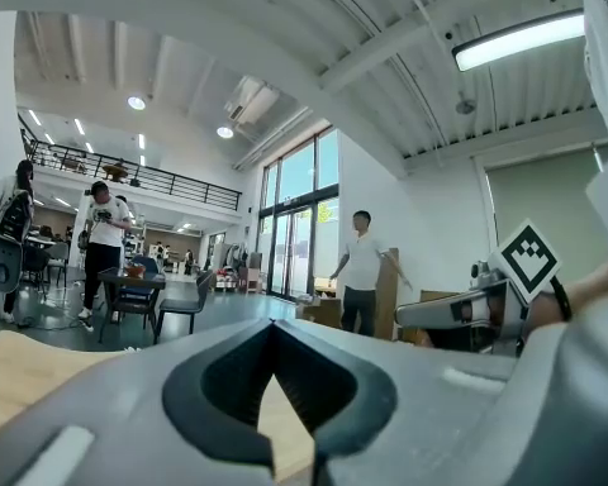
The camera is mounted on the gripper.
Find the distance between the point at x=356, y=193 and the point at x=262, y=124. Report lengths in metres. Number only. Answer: 4.19
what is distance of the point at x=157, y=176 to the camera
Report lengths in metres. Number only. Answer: 5.14
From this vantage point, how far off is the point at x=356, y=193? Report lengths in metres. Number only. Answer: 3.39
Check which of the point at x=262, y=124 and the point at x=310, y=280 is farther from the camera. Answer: point at x=262, y=124
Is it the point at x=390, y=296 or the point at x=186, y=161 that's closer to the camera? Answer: point at x=390, y=296
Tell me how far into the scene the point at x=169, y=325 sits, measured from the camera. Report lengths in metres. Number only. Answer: 1.97
